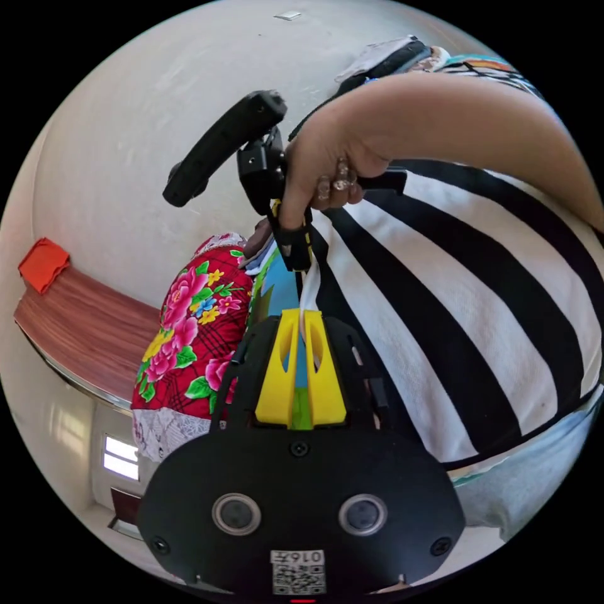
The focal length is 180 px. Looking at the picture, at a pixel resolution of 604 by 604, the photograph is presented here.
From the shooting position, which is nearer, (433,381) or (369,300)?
(433,381)

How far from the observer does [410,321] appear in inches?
6.27

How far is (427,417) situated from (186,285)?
1021 mm

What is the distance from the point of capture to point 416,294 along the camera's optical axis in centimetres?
16.1

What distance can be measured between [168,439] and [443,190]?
0.729 m

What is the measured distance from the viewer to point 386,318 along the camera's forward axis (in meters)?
0.184

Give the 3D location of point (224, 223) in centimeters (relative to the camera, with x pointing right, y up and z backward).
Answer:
(-53.4, 56.8, -105.0)

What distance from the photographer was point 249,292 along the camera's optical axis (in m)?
0.729

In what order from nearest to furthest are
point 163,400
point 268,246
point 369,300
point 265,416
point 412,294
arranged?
point 265,416, point 412,294, point 369,300, point 163,400, point 268,246

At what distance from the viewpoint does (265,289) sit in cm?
59.3

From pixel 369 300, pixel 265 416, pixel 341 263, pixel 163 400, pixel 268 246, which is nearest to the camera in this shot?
pixel 265 416

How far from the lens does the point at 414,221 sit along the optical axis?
0.601 ft

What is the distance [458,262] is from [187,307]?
88.9cm

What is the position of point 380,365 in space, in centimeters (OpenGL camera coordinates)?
(8.0, -6.0, -16.6)

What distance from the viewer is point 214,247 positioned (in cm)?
89.8

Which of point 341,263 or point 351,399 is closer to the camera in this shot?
point 351,399

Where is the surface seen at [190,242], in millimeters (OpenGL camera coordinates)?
(-812, 464, -1071)

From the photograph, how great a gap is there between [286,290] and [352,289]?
22.8 cm

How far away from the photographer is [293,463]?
0.134 feet

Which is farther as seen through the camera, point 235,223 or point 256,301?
point 235,223

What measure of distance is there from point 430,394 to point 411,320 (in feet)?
0.242

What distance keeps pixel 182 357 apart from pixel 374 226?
627 mm

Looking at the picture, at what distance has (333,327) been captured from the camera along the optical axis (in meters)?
0.102
